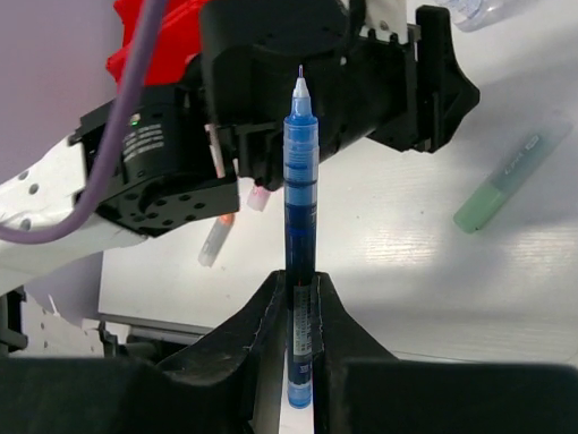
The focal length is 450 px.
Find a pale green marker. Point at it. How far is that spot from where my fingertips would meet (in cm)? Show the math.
Where the fingertips would meet: at (299, 284), depth ≈ 14.9 cm
Pale green marker: at (512, 173), depth ≈ 36.9 cm
Ahead = object depth - fingertip depth = 36.9 - 14.9 = 22.0 cm
Right of the fingertips ≈ 16.9 cm
Down from the fingertips ≈ -6.3 cm
Distance = √(ahead² + right² + down²) = √(22.0² + 16.9² + (-6.3)²) = 28.4 cm
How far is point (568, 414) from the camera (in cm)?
3.2
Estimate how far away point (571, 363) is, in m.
0.335
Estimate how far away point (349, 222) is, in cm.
48.9
